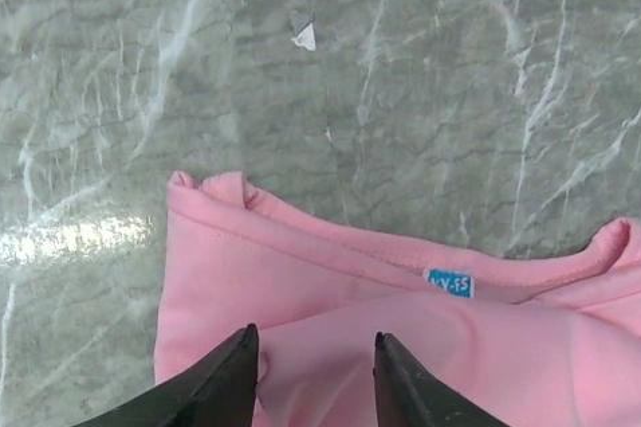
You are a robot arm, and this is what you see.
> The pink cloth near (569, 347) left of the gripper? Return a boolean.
False
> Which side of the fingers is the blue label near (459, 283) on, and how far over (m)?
0.057 m right.
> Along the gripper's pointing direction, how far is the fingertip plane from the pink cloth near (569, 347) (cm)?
3.0 cm.
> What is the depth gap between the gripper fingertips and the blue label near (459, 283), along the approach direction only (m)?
0.058 m.
